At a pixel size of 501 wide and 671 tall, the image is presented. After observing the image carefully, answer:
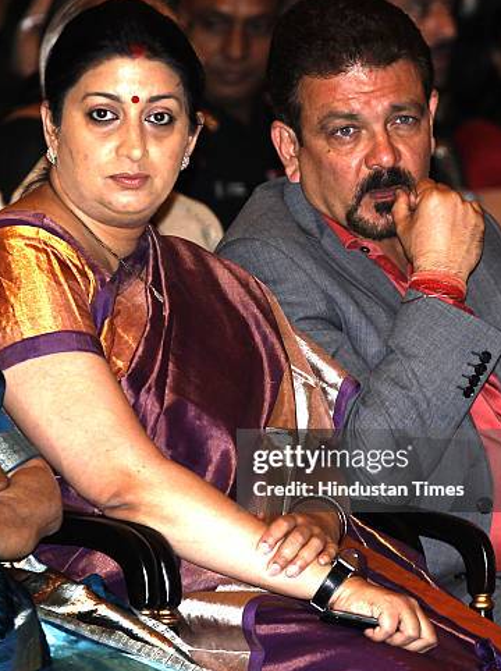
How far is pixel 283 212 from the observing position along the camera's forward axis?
212 inches

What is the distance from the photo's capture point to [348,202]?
17.5ft

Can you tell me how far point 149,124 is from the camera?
4622 mm

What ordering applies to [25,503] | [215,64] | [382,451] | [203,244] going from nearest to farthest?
[25,503] → [382,451] → [203,244] → [215,64]

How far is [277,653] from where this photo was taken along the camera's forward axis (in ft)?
13.7

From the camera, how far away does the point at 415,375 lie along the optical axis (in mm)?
4891

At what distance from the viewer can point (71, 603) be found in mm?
4077

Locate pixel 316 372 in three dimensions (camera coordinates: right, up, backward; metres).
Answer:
(0.14, -0.08, -5.00)

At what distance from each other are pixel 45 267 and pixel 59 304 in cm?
10

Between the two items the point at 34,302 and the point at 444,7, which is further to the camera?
the point at 444,7

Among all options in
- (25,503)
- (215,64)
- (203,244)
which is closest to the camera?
(25,503)

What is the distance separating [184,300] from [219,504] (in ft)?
2.15

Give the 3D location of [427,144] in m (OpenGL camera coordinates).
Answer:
(0.40, 0.43, -5.44)

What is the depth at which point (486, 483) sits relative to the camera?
5.11m

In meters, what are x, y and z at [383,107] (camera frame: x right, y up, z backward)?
(0.29, 0.50, -5.30)

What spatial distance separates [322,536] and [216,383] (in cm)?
46

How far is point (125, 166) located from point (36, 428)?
61 cm

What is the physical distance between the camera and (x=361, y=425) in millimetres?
4886

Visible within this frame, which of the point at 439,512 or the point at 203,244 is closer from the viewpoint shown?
the point at 439,512

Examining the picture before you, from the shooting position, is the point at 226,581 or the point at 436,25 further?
the point at 436,25

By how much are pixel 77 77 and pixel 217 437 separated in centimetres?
73

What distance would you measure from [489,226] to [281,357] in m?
1.05

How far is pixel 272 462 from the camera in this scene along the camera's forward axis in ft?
15.3
